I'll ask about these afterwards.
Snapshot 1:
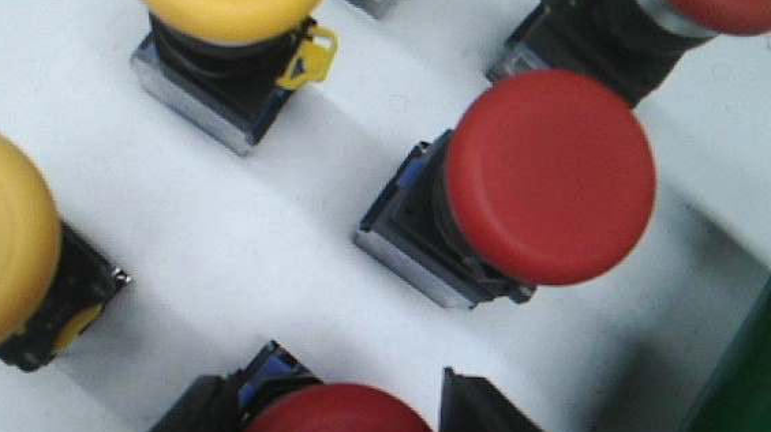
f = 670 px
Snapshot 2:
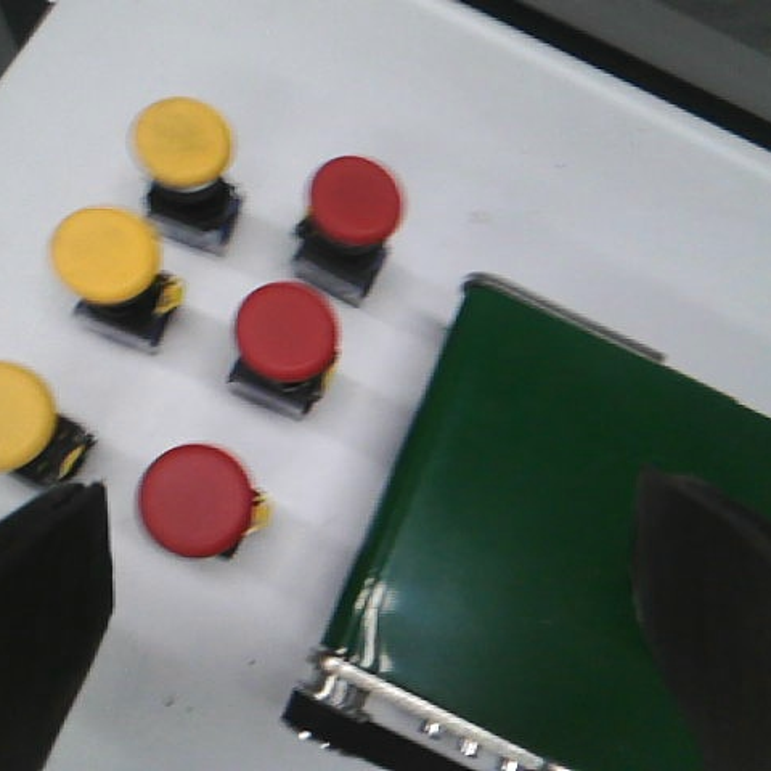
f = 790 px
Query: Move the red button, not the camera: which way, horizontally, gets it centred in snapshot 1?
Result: left
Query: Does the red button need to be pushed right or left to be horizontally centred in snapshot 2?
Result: right
